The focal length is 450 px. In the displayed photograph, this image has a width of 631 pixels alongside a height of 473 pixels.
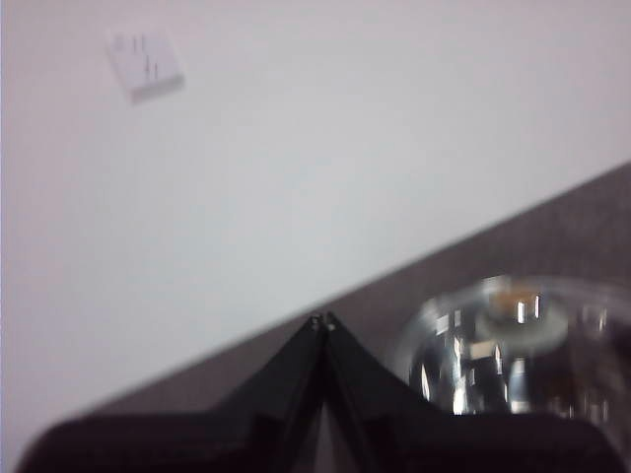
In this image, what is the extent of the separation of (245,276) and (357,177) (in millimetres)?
276

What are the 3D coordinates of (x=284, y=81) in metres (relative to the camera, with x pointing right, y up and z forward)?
(-0.063, 0.254, 0.731)

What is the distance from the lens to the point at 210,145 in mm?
724

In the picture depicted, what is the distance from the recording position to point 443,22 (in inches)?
31.27

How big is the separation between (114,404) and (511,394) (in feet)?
2.07

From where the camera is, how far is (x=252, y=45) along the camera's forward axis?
0.69 m

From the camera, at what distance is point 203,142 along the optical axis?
719mm

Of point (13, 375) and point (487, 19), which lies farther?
point (487, 19)

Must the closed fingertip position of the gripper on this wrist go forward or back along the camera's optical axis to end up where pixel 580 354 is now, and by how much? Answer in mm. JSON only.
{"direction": "forward", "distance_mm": 307}

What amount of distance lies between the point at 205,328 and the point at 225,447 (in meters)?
0.80

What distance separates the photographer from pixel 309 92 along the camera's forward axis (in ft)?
2.46

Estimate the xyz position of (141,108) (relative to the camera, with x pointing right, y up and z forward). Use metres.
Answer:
(-0.270, 0.191, 0.670)

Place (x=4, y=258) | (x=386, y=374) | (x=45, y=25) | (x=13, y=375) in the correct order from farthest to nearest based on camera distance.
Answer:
(x=13, y=375)
(x=4, y=258)
(x=45, y=25)
(x=386, y=374)

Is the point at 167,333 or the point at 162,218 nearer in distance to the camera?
the point at 162,218

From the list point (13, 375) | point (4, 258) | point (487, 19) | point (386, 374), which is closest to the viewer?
point (386, 374)

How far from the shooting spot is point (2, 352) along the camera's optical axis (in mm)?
702

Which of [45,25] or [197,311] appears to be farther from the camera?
[197,311]

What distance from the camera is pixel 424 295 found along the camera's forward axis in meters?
0.77

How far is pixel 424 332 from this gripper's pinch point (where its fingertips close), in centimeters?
34.4

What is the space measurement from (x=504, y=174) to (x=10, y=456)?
1.04 m

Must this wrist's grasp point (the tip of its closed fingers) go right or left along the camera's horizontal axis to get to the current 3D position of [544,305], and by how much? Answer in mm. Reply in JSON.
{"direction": "right", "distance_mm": 171}

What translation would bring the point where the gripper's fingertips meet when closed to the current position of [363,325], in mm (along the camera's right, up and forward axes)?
(67, -120, 608)

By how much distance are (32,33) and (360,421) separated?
0.72 m

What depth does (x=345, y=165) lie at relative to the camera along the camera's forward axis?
32.12 inches

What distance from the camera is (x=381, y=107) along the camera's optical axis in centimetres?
80.5

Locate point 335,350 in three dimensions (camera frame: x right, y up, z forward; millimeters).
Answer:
(3, -27, 105)

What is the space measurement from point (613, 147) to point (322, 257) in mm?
721
